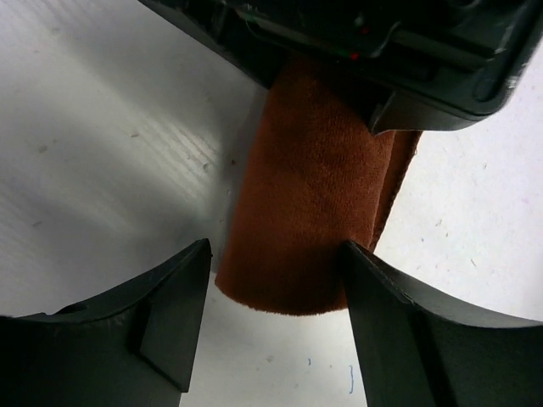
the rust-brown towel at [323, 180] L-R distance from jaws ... 2.0 cm right
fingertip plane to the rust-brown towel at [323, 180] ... 1.3 cm
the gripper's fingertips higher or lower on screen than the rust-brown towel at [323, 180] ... lower
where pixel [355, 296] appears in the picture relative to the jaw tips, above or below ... below
